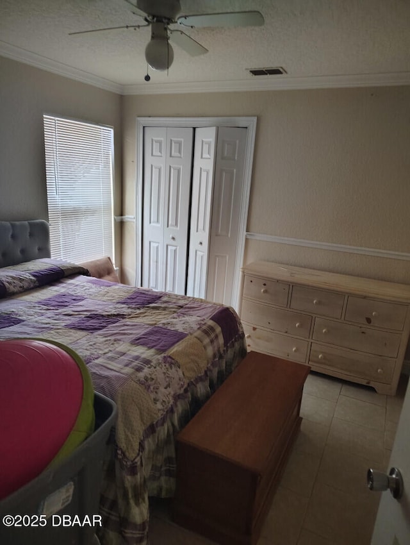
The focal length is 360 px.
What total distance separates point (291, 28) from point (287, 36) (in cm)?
12

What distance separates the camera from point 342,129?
318 centimetres

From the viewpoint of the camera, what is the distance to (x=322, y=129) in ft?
10.7

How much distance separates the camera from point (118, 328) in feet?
6.95

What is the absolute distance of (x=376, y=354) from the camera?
289cm

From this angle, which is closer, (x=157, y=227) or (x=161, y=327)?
(x=161, y=327)

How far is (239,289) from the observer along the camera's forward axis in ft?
11.1

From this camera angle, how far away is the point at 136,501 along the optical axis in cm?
150

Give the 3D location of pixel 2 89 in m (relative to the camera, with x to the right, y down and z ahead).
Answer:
(-1.65, -1.49, 2.91)

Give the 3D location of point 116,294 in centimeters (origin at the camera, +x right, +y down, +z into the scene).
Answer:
(-67, 17, 271)

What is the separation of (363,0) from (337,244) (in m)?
1.94

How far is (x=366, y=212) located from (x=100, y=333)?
250cm

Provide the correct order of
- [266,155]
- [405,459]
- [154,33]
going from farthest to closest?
[266,155], [154,33], [405,459]

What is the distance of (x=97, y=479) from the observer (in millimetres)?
1067

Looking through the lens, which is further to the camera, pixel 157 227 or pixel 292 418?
pixel 157 227

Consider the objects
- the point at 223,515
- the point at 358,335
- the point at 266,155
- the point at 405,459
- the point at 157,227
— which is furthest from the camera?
the point at 157,227

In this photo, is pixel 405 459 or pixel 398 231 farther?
pixel 398 231

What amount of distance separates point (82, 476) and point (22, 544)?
0.18 metres

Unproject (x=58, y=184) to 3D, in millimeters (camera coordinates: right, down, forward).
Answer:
(-1466, -882, 3582)

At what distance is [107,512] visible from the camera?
1.54 metres

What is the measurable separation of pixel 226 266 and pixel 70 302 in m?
1.86

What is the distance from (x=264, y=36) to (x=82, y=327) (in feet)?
7.11

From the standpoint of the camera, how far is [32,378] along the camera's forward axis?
0.95 m
